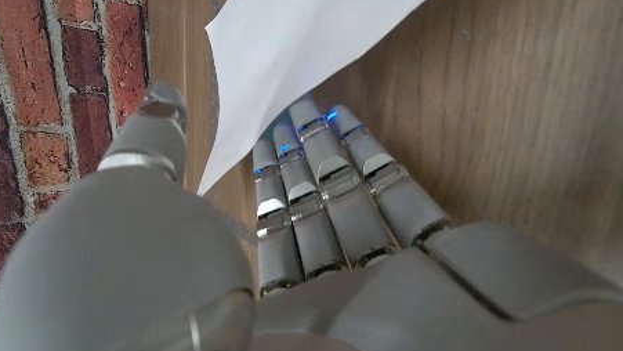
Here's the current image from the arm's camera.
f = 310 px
Operator: How far into the scene is the spot at pixel column 532, row 225, counting from the camera? (in m) No need to be exact.
Robot: 0.15 m.
Operator: Could you estimate how far the spot at pixel column 18, row 84 is from the camera? (in m) No need to be exact.
Robot: 0.44 m.
Operator: Is it the case that the spot at pixel column 35, row 75 is closer to the camera than the spot at pixel column 452, row 205? True or false?
Robot: False.
Operator: How far off is the spot at pixel column 452, row 205 from the spot at pixel column 532, row 225? (in m) No need to be exact.
Robot: 0.04 m.
Operator: I'd like to know which is nearer the camera: the spot at pixel column 350, row 100 or the spot at pixel column 66, row 136.
Robot: The spot at pixel column 350, row 100.
Operator: Estimate how far from the lens the spot at pixel column 102, row 111 is. (in m) No need to be exact.
Robot: 0.53 m.
